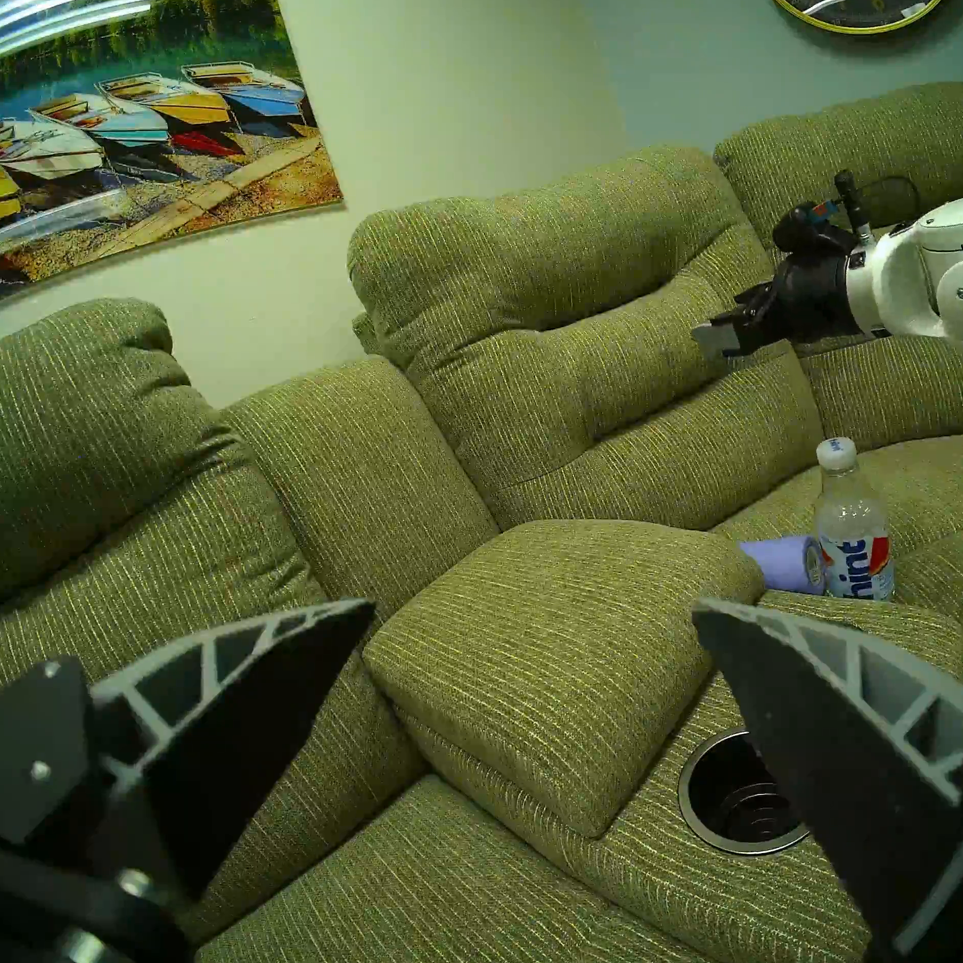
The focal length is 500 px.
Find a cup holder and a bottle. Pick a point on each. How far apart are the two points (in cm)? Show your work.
Cup holder: at (733, 803), depth: about 35.4 cm
Bottle: at (851, 532), depth: about 46.3 cm
Gap across the image: about 25.3 cm
Depth gap = 46.3 - 35.4 = 10.9 cm
Straight-line distance = sqrt(gap across the image^2 + depth gap^2) = sqrt(25.3^2 + 10.9^2) = 27.5 cm
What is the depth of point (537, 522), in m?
0.689
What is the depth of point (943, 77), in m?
0.918
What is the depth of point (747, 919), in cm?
24.3
